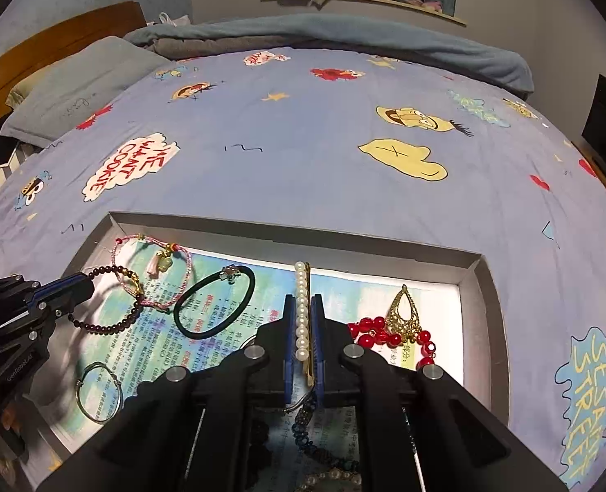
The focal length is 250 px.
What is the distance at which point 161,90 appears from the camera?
497 millimetres

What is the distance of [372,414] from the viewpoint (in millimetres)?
52

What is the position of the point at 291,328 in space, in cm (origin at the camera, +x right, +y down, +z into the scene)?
(-0.4, 3.2, 9.4)

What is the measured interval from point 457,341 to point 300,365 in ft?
0.313

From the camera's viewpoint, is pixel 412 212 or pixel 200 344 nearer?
pixel 200 344

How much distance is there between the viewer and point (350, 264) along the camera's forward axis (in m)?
0.155

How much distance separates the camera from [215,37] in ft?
2.360

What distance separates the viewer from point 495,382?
8.5 centimetres

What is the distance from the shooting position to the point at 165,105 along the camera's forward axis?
0.423 m

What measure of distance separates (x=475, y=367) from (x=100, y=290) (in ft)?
0.902

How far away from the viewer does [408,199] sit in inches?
8.15

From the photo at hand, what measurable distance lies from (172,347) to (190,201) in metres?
0.139

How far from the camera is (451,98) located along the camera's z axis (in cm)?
41.4

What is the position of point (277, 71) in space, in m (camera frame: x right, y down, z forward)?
(-0.063, -0.428, 0.510)

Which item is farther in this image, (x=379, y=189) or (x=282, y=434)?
(x=379, y=189)

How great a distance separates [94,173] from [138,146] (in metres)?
0.085

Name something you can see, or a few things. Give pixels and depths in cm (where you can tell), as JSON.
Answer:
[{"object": "pearl hair clip", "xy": [303, 302], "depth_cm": 11.6}, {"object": "red bead strand", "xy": [386, 334]}]

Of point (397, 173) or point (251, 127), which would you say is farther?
point (251, 127)
